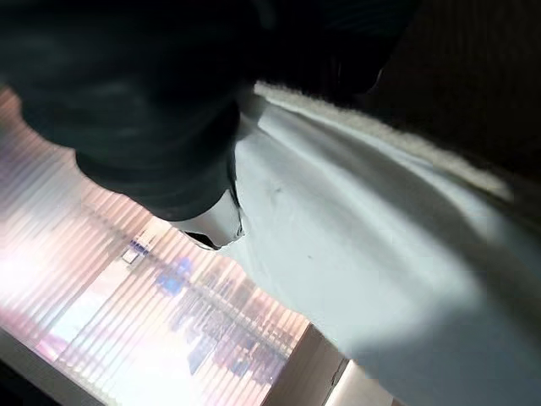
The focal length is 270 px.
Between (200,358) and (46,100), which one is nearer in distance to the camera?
(46,100)

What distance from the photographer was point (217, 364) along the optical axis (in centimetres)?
120.4

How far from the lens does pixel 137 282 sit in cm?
120.2

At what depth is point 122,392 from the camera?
44.55 inches

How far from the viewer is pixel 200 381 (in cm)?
118.3

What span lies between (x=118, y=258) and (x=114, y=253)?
29mm

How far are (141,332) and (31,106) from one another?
1.270m

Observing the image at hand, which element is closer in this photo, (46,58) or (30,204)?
(46,58)

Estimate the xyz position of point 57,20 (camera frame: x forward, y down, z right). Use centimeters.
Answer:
(9.4, -6.9, -7.1)

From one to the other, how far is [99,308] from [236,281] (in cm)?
60.2

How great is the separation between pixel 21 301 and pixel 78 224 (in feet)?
1.264

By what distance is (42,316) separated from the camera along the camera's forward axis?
1131 millimetres

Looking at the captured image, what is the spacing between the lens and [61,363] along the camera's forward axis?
111.7cm

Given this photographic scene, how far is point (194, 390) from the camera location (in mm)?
1174

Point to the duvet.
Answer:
(363,244)

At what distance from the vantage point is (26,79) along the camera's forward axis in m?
0.104

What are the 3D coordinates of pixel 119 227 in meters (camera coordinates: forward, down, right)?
(1.216, 0.050, -0.626)
